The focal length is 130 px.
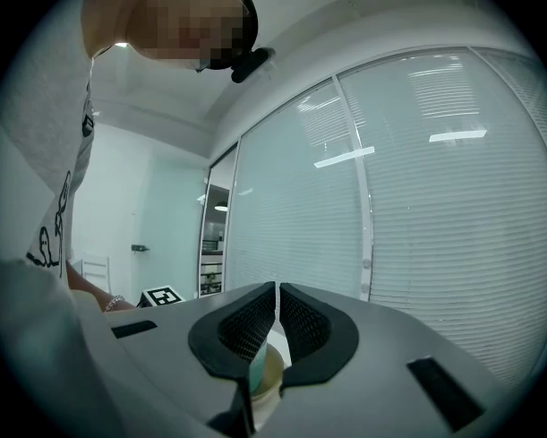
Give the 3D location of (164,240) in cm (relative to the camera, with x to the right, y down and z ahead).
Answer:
(-134.5, 27.5, 140.2)

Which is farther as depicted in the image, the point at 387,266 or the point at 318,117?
the point at 318,117

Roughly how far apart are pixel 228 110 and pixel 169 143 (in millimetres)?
1130

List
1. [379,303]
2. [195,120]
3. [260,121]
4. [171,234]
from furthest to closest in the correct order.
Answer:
[195,120]
[171,234]
[260,121]
[379,303]

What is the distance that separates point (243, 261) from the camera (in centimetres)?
95.9

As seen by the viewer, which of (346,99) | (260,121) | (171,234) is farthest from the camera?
(171,234)

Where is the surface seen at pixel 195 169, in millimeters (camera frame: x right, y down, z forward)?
(-1150, -715, 1759)

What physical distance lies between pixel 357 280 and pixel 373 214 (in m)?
0.272

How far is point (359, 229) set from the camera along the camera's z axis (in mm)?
492

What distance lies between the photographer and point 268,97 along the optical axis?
1.123 meters

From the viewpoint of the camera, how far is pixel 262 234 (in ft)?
2.840

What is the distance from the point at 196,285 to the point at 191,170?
5.262 ft

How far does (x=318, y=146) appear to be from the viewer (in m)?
0.678

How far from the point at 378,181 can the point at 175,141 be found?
235.3cm

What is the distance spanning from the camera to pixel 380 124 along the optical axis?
44.7cm

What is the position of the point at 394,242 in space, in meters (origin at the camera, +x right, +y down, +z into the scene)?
(0.438, 0.089, 0.388)

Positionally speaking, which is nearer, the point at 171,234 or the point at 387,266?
the point at 387,266

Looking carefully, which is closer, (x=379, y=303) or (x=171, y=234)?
(x=379, y=303)

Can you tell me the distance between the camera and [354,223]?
511 mm

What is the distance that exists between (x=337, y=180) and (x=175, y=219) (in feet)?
6.023

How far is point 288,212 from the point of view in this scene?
756 mm

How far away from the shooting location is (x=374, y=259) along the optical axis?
1.403ft

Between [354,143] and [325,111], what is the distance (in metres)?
0.340
